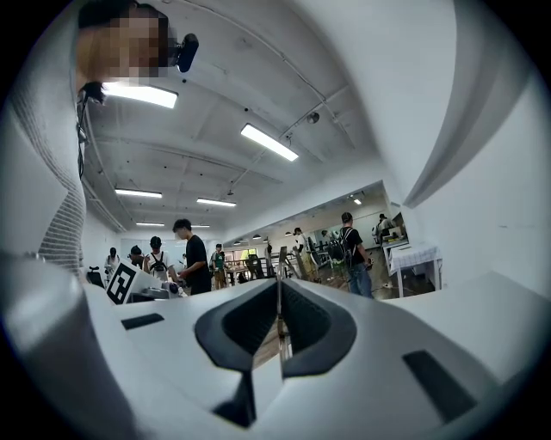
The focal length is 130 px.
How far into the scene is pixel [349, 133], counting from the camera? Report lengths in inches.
86.9 in
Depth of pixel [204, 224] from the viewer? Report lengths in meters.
5.815 m
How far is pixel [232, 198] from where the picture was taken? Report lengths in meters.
5.313 m
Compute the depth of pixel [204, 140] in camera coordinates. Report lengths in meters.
2.204 m
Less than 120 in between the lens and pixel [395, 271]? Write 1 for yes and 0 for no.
1
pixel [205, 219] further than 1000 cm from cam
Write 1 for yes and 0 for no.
0
